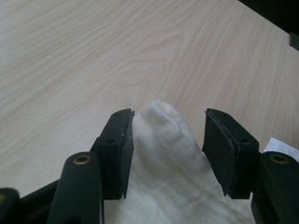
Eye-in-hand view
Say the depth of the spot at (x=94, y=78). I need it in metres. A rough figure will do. Maybe 0.18 metres.
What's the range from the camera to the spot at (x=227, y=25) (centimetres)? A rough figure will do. Roughly 30 centimetres.
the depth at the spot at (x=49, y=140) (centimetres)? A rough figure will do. 14 centimetres, roughly.
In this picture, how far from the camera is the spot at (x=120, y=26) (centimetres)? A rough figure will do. 22 centimetres.
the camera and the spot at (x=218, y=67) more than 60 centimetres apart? No
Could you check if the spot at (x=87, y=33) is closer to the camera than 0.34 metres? Yes
